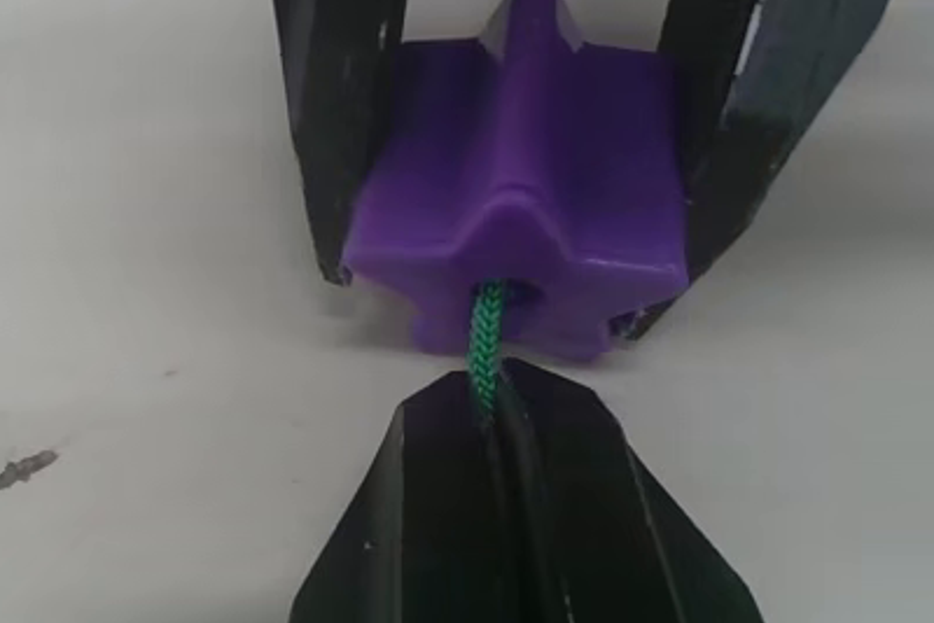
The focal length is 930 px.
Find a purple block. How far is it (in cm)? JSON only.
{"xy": [514, 197], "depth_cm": 8.2}
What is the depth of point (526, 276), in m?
0.09
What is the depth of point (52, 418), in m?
0.11
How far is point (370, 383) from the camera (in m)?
0.11
